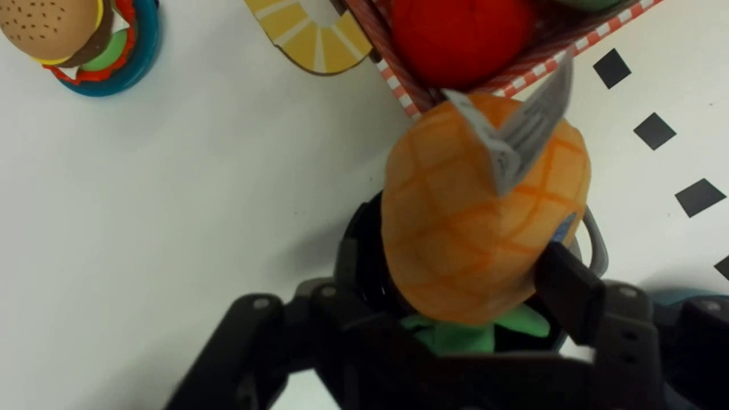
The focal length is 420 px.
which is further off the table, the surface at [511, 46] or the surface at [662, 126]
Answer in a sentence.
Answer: Of the surface at [511, 46] and the surface at [662, 126], the surface at [511, 46] is higher.
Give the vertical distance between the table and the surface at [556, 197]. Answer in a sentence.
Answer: The surface at [556, 197] is 16.3 centimetres above the table.
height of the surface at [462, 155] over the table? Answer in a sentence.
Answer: Relative to the table, the height of the surface at [462, 155] is 16.8 centimetres.
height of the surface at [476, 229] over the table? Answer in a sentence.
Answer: The surface at [476, 229] is 17.0 centimetres above the table.
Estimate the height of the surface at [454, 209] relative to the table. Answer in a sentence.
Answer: Relative to the table, the height of the surface at [454, 209] is 16.8 centimetres.
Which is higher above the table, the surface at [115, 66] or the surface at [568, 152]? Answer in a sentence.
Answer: Of the surface at [115, 66] and the surface at [568, 152], the surface at [568, 152] is higher.
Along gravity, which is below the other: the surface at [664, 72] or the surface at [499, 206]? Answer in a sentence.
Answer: The one that's lower is the surface at [664, 72].
